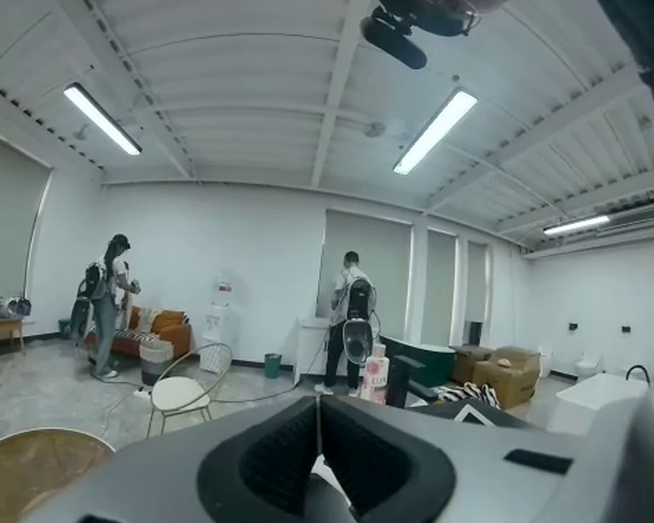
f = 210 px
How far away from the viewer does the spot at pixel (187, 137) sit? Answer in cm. 214.3 centimeters
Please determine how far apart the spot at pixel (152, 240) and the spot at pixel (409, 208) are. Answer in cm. 410.8 centimeters
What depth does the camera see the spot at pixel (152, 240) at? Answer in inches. 105.0 inches
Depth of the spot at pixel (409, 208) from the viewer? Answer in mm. 3278 millimeters
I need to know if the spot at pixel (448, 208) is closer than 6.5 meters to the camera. yes
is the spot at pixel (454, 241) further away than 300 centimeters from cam yes
